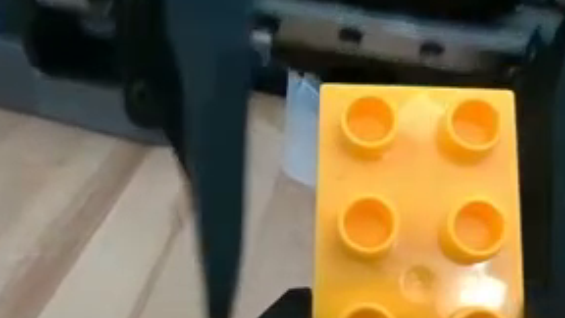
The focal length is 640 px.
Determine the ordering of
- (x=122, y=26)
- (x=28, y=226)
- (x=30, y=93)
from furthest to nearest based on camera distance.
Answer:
(x=30, y=93) → (x=28, y=226) → (x=122, y=26)

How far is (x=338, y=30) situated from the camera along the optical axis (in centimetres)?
15.9

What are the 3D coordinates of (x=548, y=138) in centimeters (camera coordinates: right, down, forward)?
(4.8, -0.4, 11.1)

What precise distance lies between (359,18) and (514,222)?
7.7 centimetres

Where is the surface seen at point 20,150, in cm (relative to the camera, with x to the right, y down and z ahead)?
(-16.5, -0.5, 42.1)

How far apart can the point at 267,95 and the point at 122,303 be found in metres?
0.268

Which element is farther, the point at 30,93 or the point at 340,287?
the point at 30,93

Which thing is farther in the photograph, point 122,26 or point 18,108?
point 18,108

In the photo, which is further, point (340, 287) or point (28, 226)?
point (28, 226)

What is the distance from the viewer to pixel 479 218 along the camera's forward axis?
0.095 m

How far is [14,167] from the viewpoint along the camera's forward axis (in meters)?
0.403

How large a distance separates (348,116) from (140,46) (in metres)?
0.057

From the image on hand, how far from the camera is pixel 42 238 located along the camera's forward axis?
353mm

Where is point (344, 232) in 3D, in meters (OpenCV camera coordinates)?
(0.009, 0.011, 0.092)

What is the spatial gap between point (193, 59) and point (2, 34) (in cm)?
47.2

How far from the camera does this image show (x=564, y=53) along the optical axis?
117 millimetres

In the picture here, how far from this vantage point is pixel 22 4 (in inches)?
6.21

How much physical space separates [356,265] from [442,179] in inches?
0.77

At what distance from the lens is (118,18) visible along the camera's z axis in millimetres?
141

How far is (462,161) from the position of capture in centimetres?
9.9

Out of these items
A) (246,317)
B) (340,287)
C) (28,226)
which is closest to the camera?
(340,287)

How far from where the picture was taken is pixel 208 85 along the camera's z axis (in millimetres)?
99

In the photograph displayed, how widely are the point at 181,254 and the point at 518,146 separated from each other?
10.48 inches
